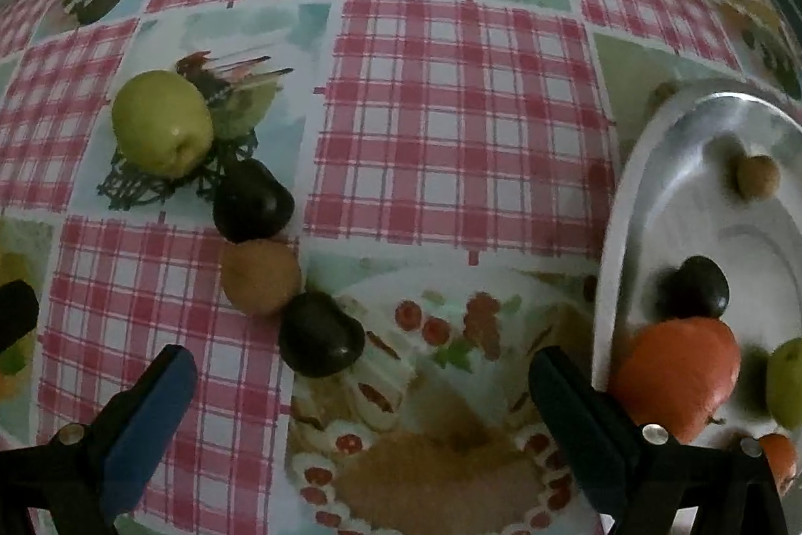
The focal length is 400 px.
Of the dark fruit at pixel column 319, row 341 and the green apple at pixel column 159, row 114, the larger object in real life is the green apple.
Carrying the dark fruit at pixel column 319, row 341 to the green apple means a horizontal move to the left in the frame.
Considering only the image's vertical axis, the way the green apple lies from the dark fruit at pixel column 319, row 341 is up.
